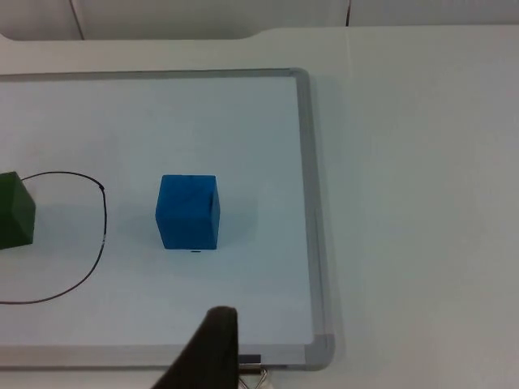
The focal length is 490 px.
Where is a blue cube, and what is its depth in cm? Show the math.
Position in the image: (189, 210)
Edge pixels: (187, 175), (187, 249)
Span in the image = 249 - 175 = 74 px
Actual span ~ 6.6 cm
Distance = focal length * actual span / span in the image = 490 * 6.6 / 74 = 43.7 cm
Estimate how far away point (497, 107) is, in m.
0.569
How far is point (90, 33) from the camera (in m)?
0.746
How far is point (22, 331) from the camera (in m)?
0.405
